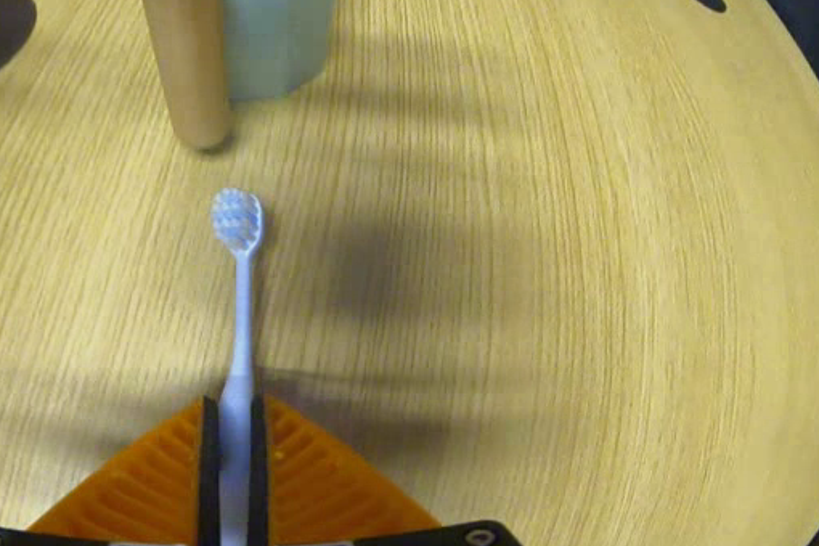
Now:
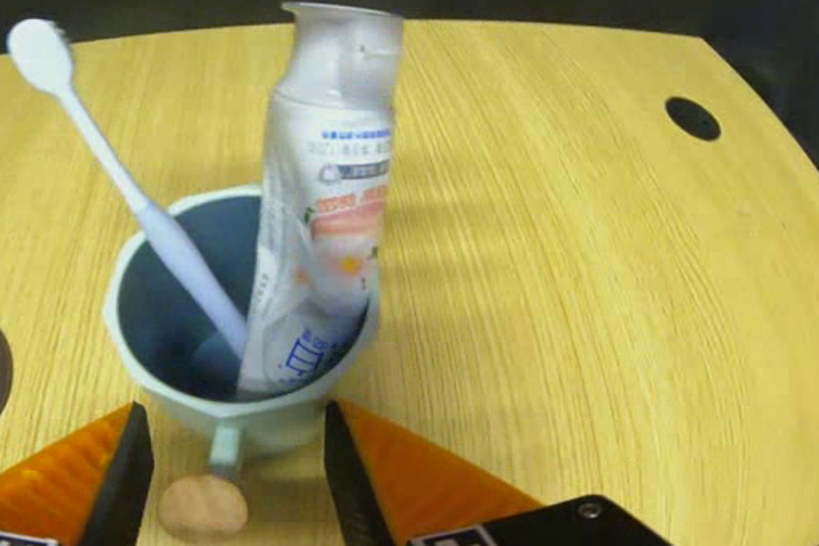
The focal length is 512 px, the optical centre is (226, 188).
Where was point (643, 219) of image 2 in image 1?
[630, 29]
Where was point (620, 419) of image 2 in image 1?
[599, 160]
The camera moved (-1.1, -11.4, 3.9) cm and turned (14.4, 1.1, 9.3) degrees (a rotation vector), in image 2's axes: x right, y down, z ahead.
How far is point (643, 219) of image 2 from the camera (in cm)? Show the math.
In image 1: (630, 29)
Lens distortion: too large to triangulate
Estimated depth ≈ 23.4 cm
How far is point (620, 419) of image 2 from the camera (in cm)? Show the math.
In image 1: (599, 160)
Lens distortion: too large to triangulate
Estimated depth ≈ 16.0 cm
